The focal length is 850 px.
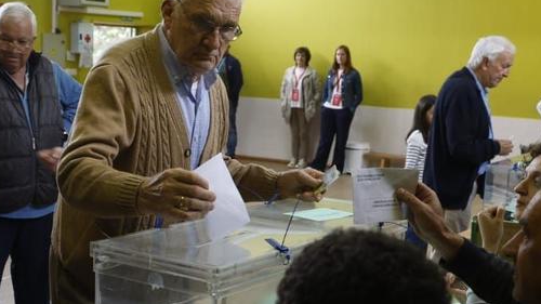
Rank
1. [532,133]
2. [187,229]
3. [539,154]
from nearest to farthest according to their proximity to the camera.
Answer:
1. [187,229]
2. [539,154]
3. [532,133]

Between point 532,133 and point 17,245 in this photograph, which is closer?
point 17,245

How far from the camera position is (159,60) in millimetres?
2197

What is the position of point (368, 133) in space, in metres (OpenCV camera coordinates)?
(1.34, -0.24, 11.95)

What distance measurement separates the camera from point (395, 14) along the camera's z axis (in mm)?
11624

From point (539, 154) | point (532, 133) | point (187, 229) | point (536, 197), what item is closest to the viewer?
point (536, 197)

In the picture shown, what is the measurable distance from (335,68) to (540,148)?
28.6 ft

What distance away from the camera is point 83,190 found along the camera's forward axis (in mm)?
1913

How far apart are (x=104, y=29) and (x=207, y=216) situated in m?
10.4

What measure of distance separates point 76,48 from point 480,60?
720cm

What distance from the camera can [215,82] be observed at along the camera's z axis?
244cm

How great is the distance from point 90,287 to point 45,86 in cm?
208

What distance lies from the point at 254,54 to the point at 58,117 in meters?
8.70

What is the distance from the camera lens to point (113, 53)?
216cm

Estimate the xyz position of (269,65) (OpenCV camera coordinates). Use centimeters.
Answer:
(-2, -124, 1252)

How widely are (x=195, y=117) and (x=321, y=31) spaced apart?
32.8 ft

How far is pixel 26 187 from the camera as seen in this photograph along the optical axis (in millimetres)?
3830

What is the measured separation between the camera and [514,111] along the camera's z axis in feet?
36.1

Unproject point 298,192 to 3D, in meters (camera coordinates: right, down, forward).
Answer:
(0.07, 0.11, 2.28)

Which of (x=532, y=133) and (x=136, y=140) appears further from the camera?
(x=532, y=133)

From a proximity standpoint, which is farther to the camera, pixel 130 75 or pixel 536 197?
pixel 130 75

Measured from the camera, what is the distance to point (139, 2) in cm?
1249

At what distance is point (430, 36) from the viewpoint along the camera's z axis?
37.6 feet
